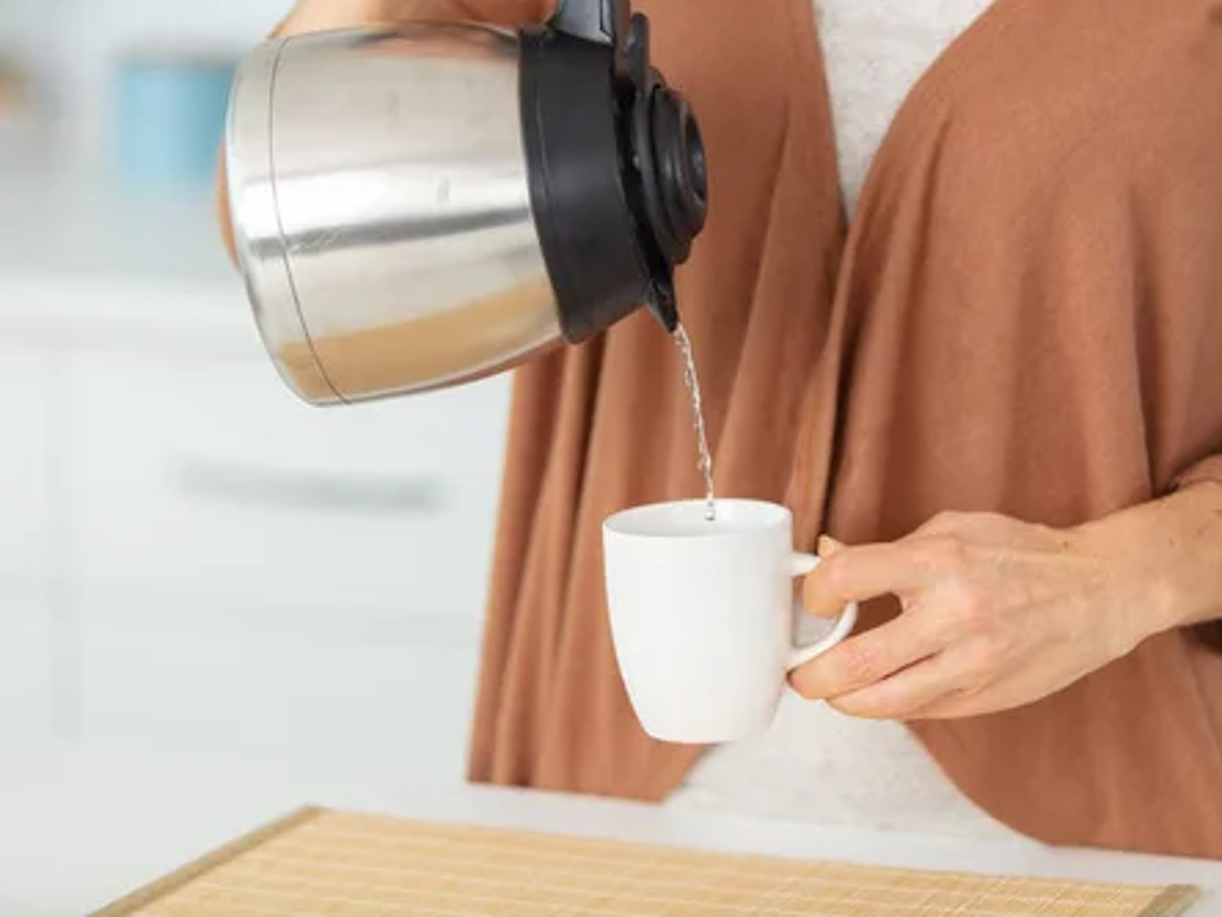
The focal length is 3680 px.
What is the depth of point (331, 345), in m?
1.540
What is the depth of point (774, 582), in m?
1.543
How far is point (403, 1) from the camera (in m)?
1.747
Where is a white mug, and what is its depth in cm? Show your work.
Pixel: (705, 615)
Opposite edges: (694, 502), (719, 739)
Size in the image = √((719 - 694)² + (739 - 502)²) = 238 px
Physical size ≈ 9.9 cm
Depth = focal length · physical size / size in the image = 3680 · 9.9 / 238 = 153.1 cm
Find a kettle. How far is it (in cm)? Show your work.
Pixel: (463, 180)
Opposite edges: (254, 307), (650, 70)
Size in the image = √((650 - 254)² + (307 - 70)²) = 462 px
Physical size ≈ 19.1 cm
Depth = focal length · physical size / size in the image = 3680 · 19.1 / 462 = 152.1 cm
